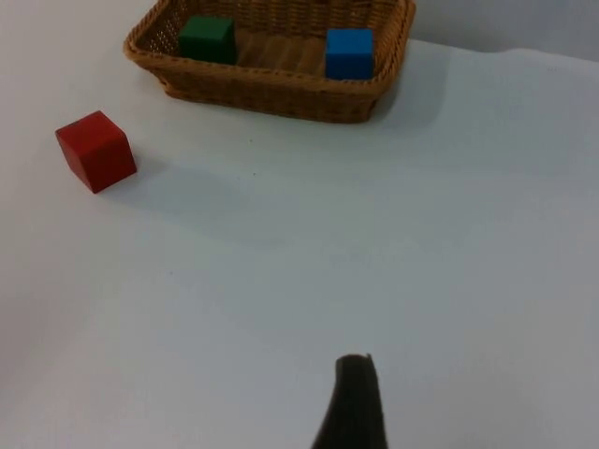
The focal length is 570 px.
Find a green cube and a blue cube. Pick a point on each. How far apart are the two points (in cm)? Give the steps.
Green cube: at (207, 37), depth ≈ 61.7 cm
Blue cube: at (348, 61), depth ≈ 59.6 cm
Offset across the image ≈ 15.3 cm
Depth offset = 61.7 - 59.6 = 2.1 cm
Distance = sqrt(offset across the image^2 + depth offset^2) = sqrt(15.3^2 + 2.1^2) = 15.4 cm
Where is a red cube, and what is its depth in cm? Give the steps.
Location: (94, 145)
Opposite edges: (81, 119), (113, 183)
Size in pixels = sqrt((113 - 81)^2 + (183 - 119)^2) = 72 px
Real size ≈ 6.7 cm
Depth = focal length * real size / size in pixels = 570 * 6.7 / 72 = 53.0 cm
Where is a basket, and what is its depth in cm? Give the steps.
Location: (277, 79)
Opposite edges: (133, 61), (401, 61)
Size in pixels = 401 - 133 = 268 px
Real size ≈ 27.6 cm
Depth = focal length * real size / size in pixels = 570 * 27.6 / 268 = 58.7 cm
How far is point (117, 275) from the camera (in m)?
0.490
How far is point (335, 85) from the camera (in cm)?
56.0
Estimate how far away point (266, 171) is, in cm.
57.1
